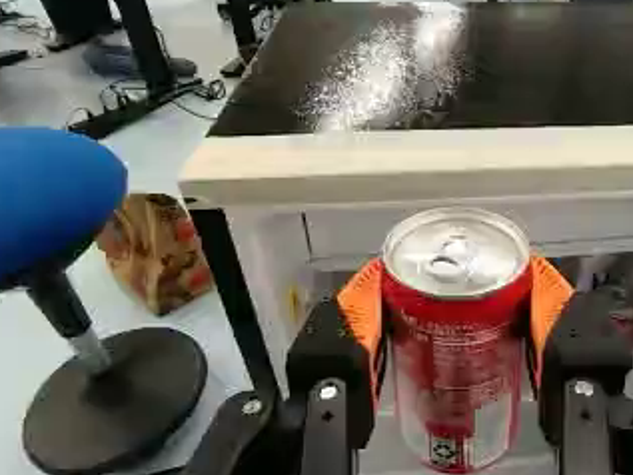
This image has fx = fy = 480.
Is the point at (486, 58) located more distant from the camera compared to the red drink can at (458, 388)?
yes
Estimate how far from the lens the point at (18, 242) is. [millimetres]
about 694 mm
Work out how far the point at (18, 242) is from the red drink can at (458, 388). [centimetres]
about 65.7 cm
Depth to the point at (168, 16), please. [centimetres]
about 350.4 cm
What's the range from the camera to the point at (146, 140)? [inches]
about 82.6 in
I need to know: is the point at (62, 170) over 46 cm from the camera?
yes
